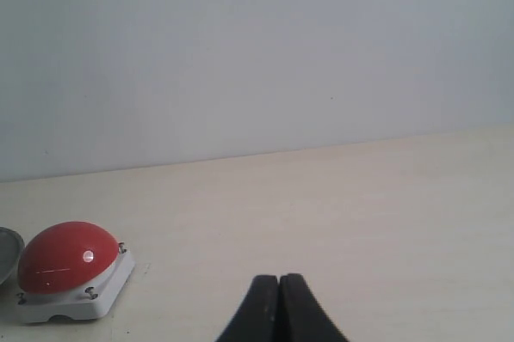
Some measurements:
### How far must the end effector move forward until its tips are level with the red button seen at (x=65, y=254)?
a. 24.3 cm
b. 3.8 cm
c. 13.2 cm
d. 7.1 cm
a.

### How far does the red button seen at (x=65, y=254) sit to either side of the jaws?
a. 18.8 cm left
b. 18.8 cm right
a.

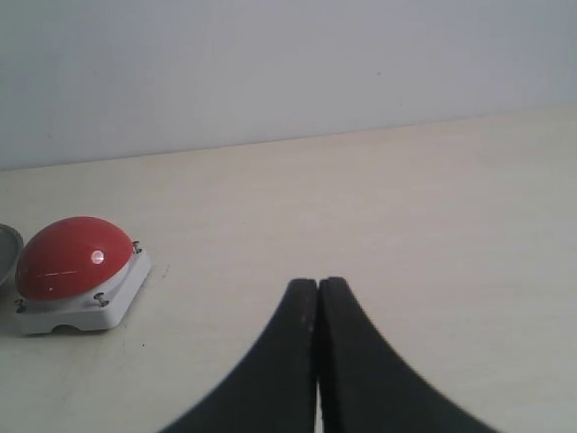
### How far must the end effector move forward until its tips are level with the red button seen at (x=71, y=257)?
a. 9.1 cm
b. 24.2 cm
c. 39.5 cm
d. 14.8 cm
b.

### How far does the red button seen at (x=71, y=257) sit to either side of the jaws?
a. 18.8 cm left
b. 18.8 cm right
a.

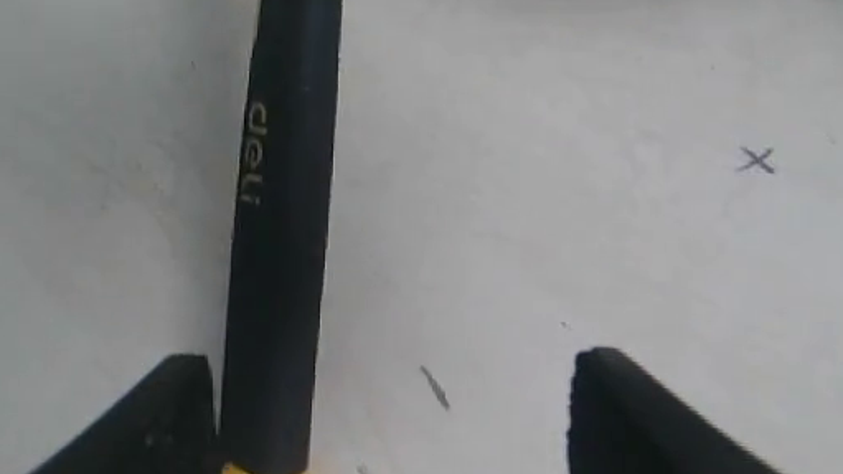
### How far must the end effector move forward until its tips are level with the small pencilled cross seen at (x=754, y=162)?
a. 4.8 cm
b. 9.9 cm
b.

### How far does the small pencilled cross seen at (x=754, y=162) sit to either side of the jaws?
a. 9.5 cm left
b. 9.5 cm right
b.

